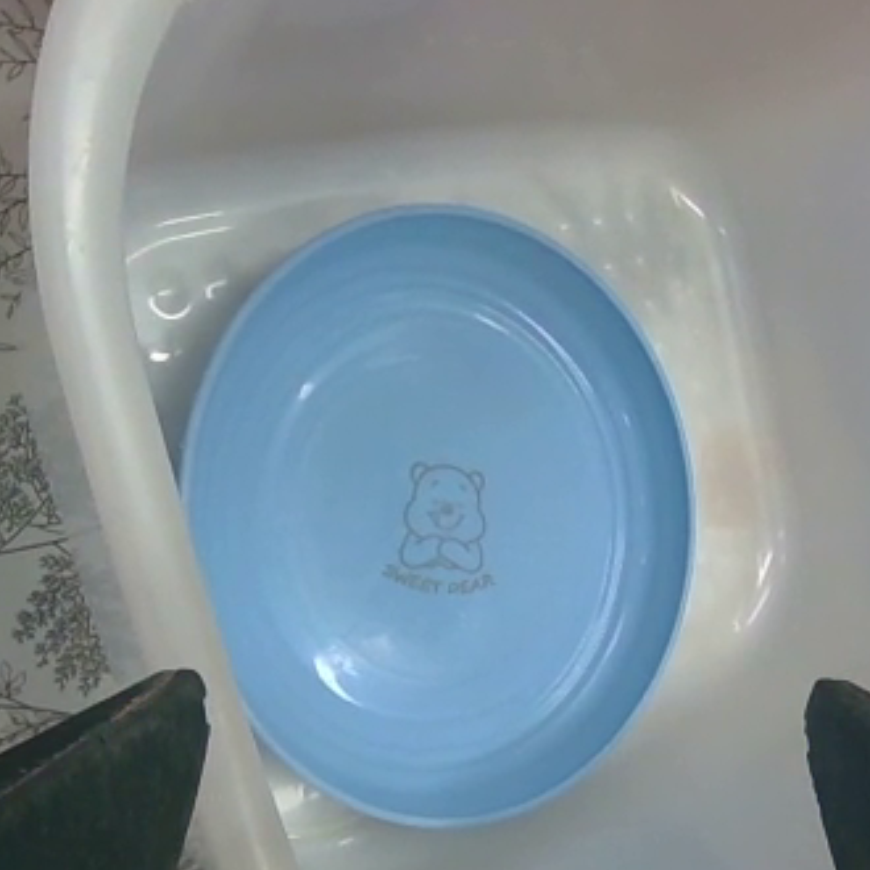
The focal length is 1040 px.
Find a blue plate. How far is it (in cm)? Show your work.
Pixel: (436, 473)
Opposite edges: (353, 221), (538, 802)
Apparent size = sqrt((538 - 353)**2 + (802 - 221)**2) = 610 px
Physical size ~ 20.0 cm
Depth = focal length * physical size / apparent size = 1040 * 20.0 / 610 = 34.1 cm
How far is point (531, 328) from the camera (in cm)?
36.4
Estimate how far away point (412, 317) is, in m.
0.339
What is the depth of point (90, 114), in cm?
15.2
